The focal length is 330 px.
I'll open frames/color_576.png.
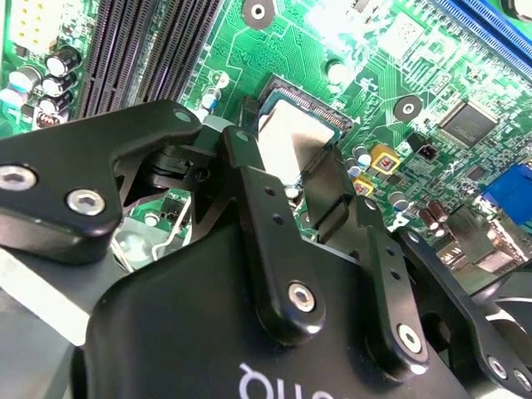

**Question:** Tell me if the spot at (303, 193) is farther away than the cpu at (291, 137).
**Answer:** Yes

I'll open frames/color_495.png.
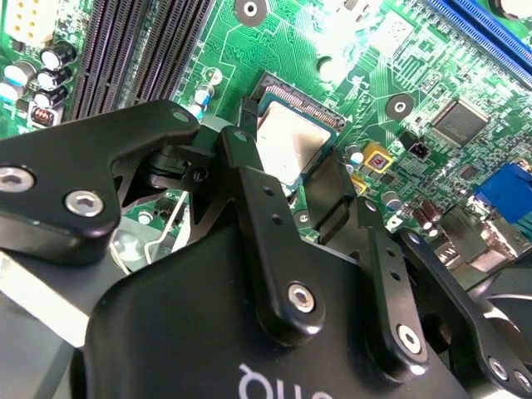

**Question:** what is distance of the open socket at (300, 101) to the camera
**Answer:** Roughly 0.142 m

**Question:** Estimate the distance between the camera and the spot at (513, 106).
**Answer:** Roughly 0.145 m

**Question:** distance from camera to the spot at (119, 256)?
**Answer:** Roughly 0.195 m

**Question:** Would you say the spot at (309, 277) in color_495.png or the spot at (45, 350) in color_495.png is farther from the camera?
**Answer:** The spot at (45, 350) in color_495.png

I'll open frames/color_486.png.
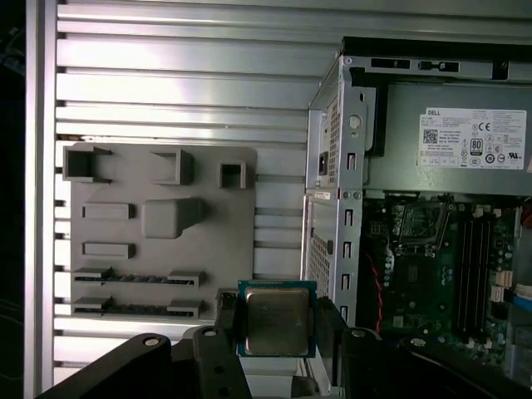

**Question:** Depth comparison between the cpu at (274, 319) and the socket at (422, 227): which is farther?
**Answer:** The socket

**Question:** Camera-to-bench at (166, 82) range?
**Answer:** Roughly 0.390 m

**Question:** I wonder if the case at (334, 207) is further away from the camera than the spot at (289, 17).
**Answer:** No

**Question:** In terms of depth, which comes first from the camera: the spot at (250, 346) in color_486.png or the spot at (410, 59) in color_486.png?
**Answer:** The spot at (250, 346) in color_486.png

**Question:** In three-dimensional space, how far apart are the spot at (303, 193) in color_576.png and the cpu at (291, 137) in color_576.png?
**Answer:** Roughly 0.036 m

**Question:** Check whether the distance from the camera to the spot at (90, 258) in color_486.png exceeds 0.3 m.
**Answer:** Yes

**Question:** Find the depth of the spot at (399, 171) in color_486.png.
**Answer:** Roughly 0.237 m

